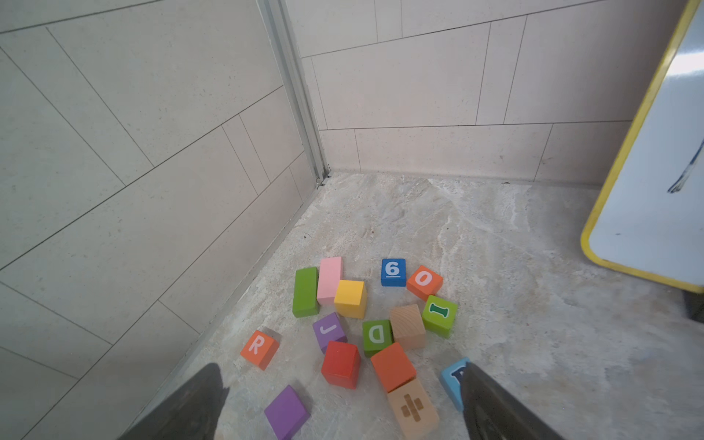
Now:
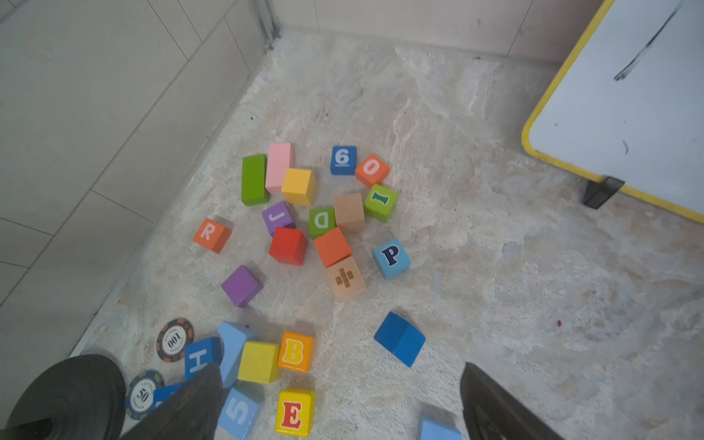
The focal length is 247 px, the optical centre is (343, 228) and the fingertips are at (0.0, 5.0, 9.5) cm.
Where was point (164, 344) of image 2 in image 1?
out of view
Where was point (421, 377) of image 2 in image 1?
out of view
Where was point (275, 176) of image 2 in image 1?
[326, 287]
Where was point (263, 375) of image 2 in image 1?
out of view
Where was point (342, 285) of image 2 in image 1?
[410, 417]
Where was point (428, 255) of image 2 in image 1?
[509, 381]
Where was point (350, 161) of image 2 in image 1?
[400, 272]
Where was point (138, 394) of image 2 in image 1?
out of view
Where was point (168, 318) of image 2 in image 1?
out of view
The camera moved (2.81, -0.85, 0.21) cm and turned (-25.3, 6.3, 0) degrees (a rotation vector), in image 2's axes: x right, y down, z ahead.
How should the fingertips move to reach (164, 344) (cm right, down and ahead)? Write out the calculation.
Match in image 1: out of view, so can't triangulate
Depth by eye ≈ 25.1 cm
Right of the camera ≈ -18.2 cm
Down from the camera ≈ 11.1 cm
Offset = (right, down, depth) - fingertips = (-18.2, 11.1, 25.1) - (0.0, 5.0, 9.5) = (-18.2, 6.1, 15.6) cm
Between the fingers? no
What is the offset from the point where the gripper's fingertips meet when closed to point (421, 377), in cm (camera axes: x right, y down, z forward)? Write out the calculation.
Match in image 1: out of view, so can't triangulate
Depth by eye ≈ 21.9 cm
Right of the camera ≈ 6.9 cm
Down from the camera ≈ 12.4 cm
Offset = (right, down, depth) - fingertips = (6.9, 12.4, 21.9) - (0.0, 5.0, 9.5) = (6.9, 7.4, 12.4) cm
Between the fingers? no
